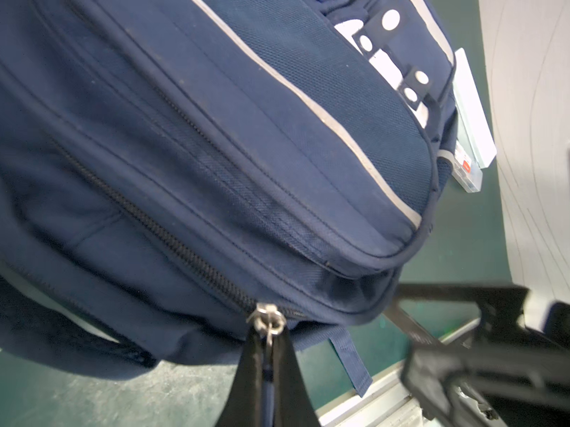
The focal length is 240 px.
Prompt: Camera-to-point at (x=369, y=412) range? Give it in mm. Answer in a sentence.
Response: The point at (x=369, y=412) is at a depth of 299 mm.

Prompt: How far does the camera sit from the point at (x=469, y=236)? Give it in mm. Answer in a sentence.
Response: The point at (x=469, y=236) appears at a camera distance of 462 mm.

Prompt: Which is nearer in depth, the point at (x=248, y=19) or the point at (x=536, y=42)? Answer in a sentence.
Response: Between the point at (x=248, y=19) and the point at (x=536, y=42), the lens is nearest to the point at (x=248, y=19).

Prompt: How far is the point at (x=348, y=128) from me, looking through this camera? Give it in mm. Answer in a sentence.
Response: The z-distance from the camera to the point at (x=348, y=128) is 133 mm.

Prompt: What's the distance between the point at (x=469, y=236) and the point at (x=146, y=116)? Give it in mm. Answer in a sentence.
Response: The point at (x=469, y=236) and the point at (x=146, y=116) sit about 541 mm from each other.

